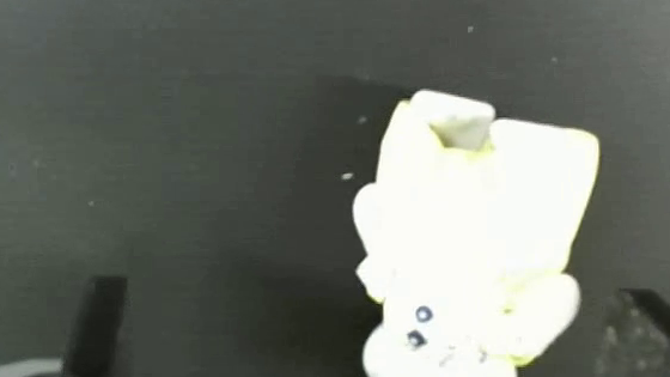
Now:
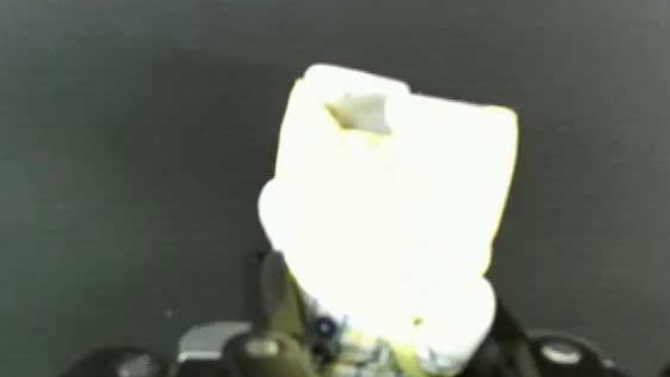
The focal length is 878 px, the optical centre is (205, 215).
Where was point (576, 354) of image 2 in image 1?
on the gripper
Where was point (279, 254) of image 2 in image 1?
moved
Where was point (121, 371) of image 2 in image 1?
on the gripper
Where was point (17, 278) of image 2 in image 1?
out of view
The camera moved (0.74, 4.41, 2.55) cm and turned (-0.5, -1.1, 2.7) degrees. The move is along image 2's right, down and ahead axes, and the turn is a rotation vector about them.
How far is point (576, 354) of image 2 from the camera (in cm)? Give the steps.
Same point in image 1: it moves with the camera, so can't triangulate
Depth ~ 12.9 cm
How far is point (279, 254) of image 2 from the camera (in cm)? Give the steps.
Same point in image 1: it moved, so can't triangulate
Depth ~ 16.3 cm
